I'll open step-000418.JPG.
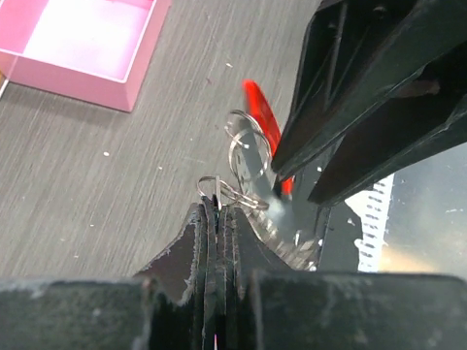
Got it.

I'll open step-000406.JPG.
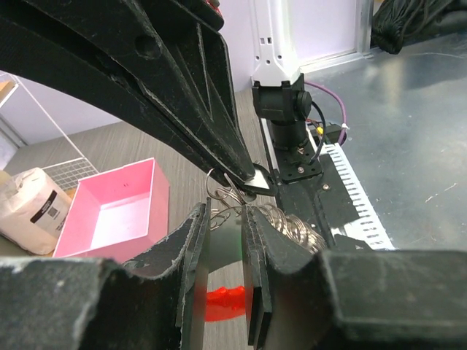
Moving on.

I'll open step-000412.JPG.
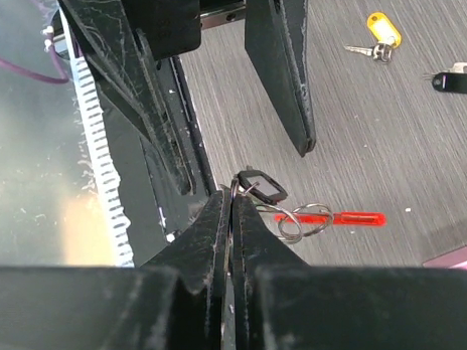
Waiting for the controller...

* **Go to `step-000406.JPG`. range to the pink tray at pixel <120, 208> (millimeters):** 548
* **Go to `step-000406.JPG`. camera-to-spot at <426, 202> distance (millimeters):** 405
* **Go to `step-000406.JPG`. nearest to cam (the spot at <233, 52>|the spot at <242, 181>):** spot at <242, 181>
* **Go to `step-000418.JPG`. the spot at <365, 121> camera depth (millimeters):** 183
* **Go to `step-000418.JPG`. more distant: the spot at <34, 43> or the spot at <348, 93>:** spot at <34, 43>
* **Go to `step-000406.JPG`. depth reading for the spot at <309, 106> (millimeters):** 472
